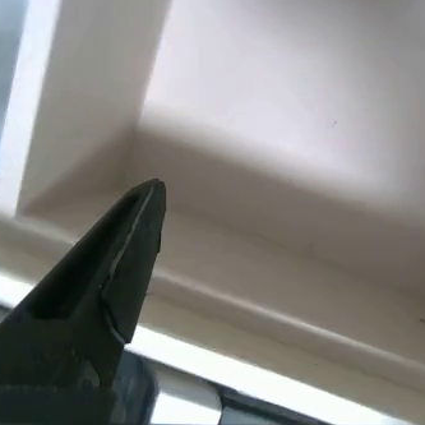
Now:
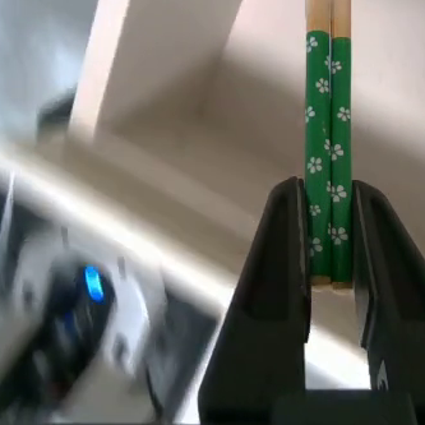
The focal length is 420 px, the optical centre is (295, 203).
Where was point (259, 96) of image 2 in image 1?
[179, 159]
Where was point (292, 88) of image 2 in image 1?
[210, 148]
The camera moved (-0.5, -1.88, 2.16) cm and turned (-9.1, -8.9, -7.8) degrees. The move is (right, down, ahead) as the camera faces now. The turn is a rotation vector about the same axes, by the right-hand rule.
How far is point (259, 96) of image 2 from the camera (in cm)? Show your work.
Same point in image 1: (179, 159)
Lens distortion: small
With the camera's turn undone = (179, 159) rotated by (9.1, 8.9, 7.8) degrees = (256, 81)
Parallax in y = 81 - 96 = -15 px
Pixels from centre = 81 - 203 = -122 px
Depth = (focal length * move down - pixels from centre * move ahead) / parallax = (420 * (-1.88) - (-122) * 2.16) / (-15) = (-789.6 - (-263.52)) / (-15) = -526.08 / (-15) = 35.1 cm
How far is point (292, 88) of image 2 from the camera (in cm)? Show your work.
Same point in image 1: (210, 148)
Lens distortion: small
With the camera's turn undone = (210, 148) rotated by (9.1, 8.9, 7.8) degrees = (287, 73)
Parallax in y = 73 - 88 = -15 px
Pixels from centre = 73 - 203 = -130 px
Depth = (focal length * move down - pixels from centre * move ahead) / parallax = (420 * (-1.88) - (-130) * 2.16) / (-15) = (-789.6 - (-280.8)) / (-15) = -508.8 / (-15) = 33.9 cm
